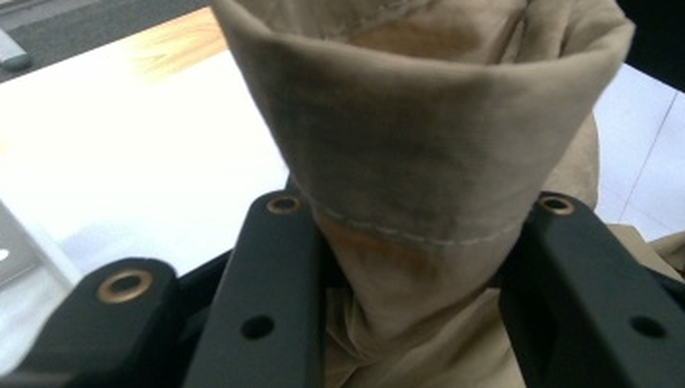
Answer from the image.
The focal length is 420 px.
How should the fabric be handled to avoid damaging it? Grip it gently without pulling sharply.
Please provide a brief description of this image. A close-up view from a robot's wrist or hand-held gripper shows black gripper parts with brass-coloured rings around folded fabric, above a pale surface.
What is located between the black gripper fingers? A piece of tan cloth.
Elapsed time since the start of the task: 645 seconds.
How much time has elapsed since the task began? 645 seconds.
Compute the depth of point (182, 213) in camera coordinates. About 0.306 m from the camera.
